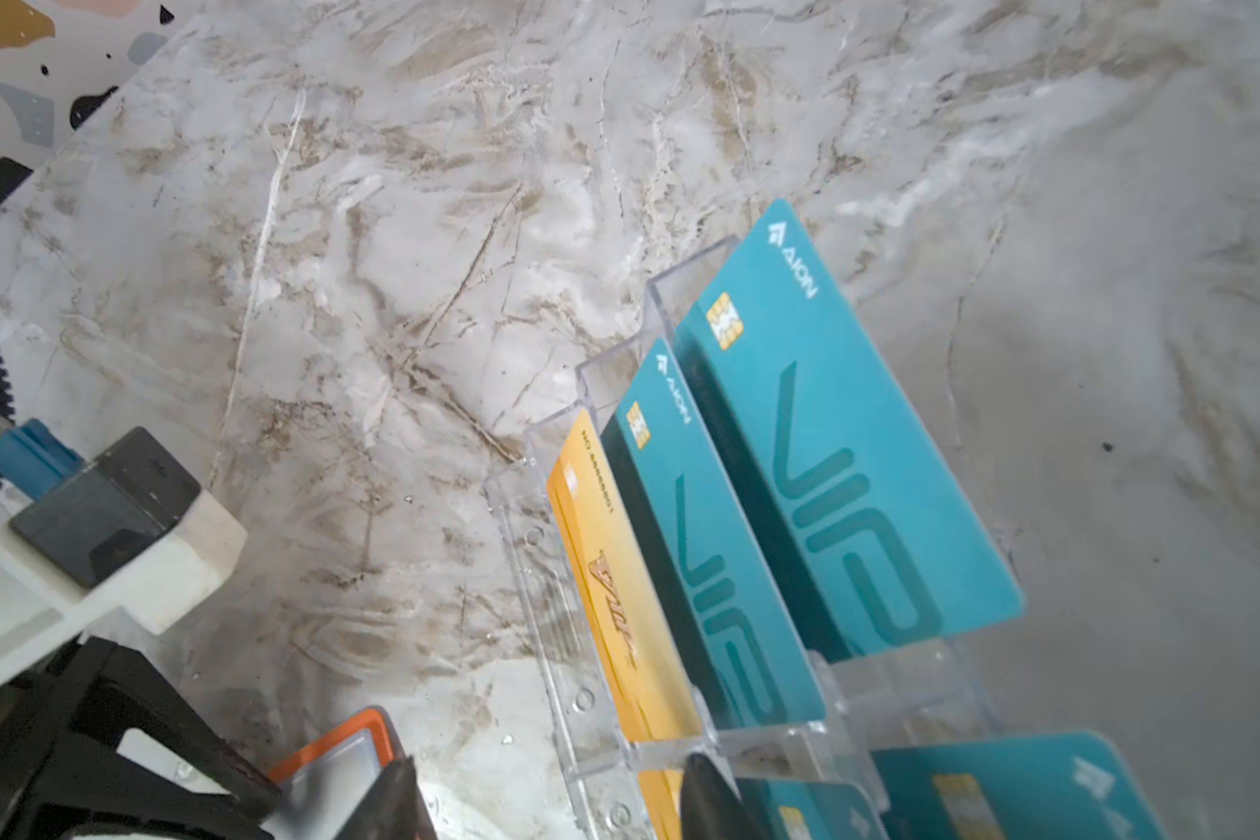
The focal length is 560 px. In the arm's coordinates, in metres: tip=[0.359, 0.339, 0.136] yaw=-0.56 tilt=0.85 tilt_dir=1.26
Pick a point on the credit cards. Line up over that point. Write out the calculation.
Credit cards: at (847, 460)
Where the gripper would land: (617, 744)
Offset right in the image ~ 0.058 m
Offset up in the image ~ 0.053 m
Image right, in the arm's axes = (cos(yaw), sin(yaw)) = (cos(-0.56), sin(-0.56)) = (0.847, -0.531)
Image up, in the arm's axes = (-sin(yaw), cos(yaw)) = (0.531, 0.847)
Move = offset right * image right + offset up * image up = 0.058 * (0.847, -0.531) + 0.053 * (0.531, 0.847) = (0.077, 0.014) m
Target = tip + move = (0.359, 0.339) + (0.077, 0.014) = (0.436, 0.353) m
Length of the move = sqrt(0.077**2 + 0.014**2) = 0.078 m
Lined up to begin with (within 0.02 m)? 0.078 >= 0.02, so no
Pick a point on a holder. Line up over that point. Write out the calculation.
Holder: at (368, 750)
Where the gripper would land: (617, 744)
Offset right in the image ~ -0.108 m
Offset up in the image ~ -0.006 m
Image right, in the arm's axes = (cos(yaw), sin(yaw)) = (cos(-0.56), sin(-0.56)) = (0.847, -0.531)
Image up, in the arm's axes = (-sin(yaw), cos(yaw)) = (0.531, 0.847)
Move = offset right * image right + offset up * image up = -0.108 * (0.847, -0.531) + (-0.006) * (0.531, 0.847) = (-0.095, 0.052) m
Target = tip + move = (0.359, 0.339) + (-0.095, 0.052) = (0.264, 0.391) m
Length of the move = sqrt((-0.095)**2 + 0.052**2) = 0.108 m
Lined up to begin with (within 0.02 m)? 0.108 >= 0.02, so no
